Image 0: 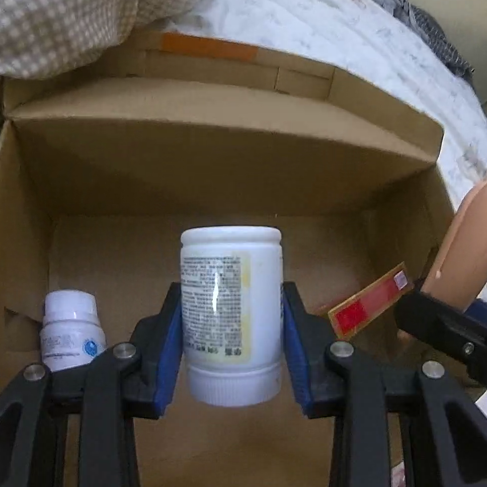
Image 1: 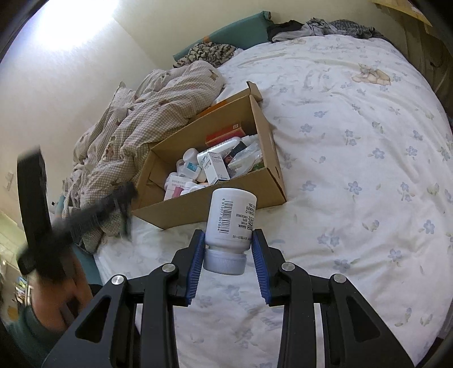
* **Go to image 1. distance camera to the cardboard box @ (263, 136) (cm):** 23.8
